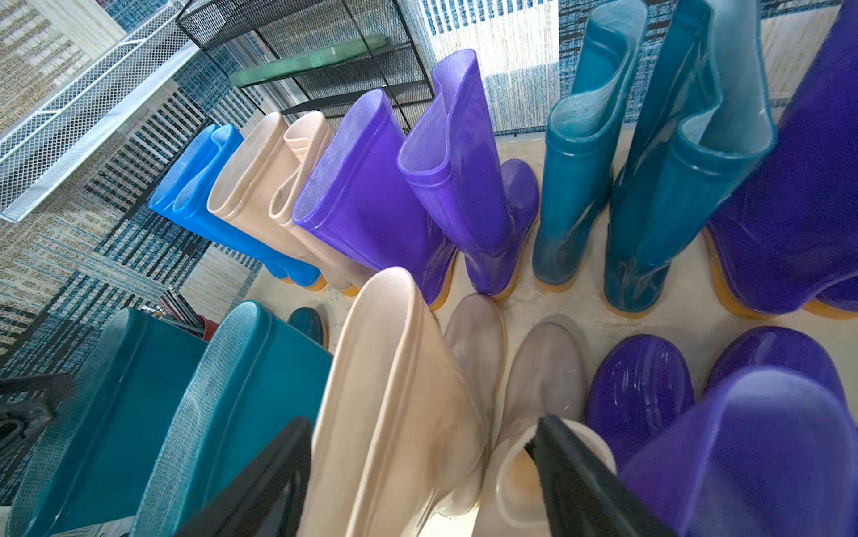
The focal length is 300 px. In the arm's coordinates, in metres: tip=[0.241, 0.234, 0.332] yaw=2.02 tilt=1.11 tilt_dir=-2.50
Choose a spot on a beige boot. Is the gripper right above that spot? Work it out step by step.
Beige boot: pixel (400, 435)
Going straight down, the gripper lands at: (474, 456)
Gap right in the picture: about -0.043 m
Gap up in the picture: about 0.011 m
Picture right, in the arm's axes = (cos(yaw), sin(yaw)) = (cos(2.02), sin(2.02)) = (-0.434, 0.901)
Picture up, in the arm's axes = (-sin(yaw), cos(yaw)) = (-0.901, -0.434)
Move = gap right * picture right + gap up * picture up = -0.043 * (-0.434, 0.901) + 0.011 * (-0.901, -0.434) = (0.009, -0.044) m
New position = tip + move = (0.241, 0.234) + (0.009, -0.044) = (0.250, 0.190) m
Length of the move = sqrt(0.009^2 + (-0.044)^2) = 0.045 m
Lined up (within 0.02 m)? 0.045 >= 0.02, so no
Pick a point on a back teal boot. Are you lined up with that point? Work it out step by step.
Back teal boot: pixel (704, 133)
Going straight down, the gripper lands at: (474, 456)
Gap right in the picture: about 0.150 m
Gap up in the picture: about 0.144 m
Picture right, in the arm's axes = (cos(yaw), sin(yaw)) = (cos(2.02), sin(2.02)) = (-0.434, 0.901)
Picture up, in the arm's axes = (-sin(yaw), cos(yaw)) = (-0.901, -0.434)
Move = gap right * picture right + gap up * picture up = 0.150 * (-0.434, 0.901) + 0.144 * (-0.901, -0.434) = (-0.195, 0.073) m
New position = tip + move = (0.241, 0.234) + (-0.195, 0.073) = (0.046, 0.307) m
Length of the move = sqrt((-0.195)^2 + 0.073^2) = 0.208 m
Lined up (within 0.02 m)? 0.208 >= 0.02, so no
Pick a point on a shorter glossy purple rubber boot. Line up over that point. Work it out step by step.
Shorter glossy purple rubber boot: pixel (478, 194)
Going straight down, the gripper lands at: (474, 456)
Gap right in the picture: about 0.010 m
Gap up in the picture: about 0.219 m
Picture right, in the arm's axes = (cos(yaw), sin(yaw)) = (cos(2.02), sin(2.02)) = (-0.434, 0.901)
Picture up, in the arm's axes = (-sin(yaw), cos(yaw)) = (-0.901, -0.434)
Move = gap right * picture right + gap up * picture up = 0.010 * (-0.434, 0.901) + 0.219 * (-0.901, -0.434) = (-0.202, -0.086) m
New position = tip + move = (0.241, 0.234) + (-0.202, -0.086) = (0.039, 0.148) m
Length of the move = sqrt((-0.202)^2 + (-0.086)^2) = 0.220 m
Lined up to begin with (within 0.02 m)? 0.220 >= 0.02, so no
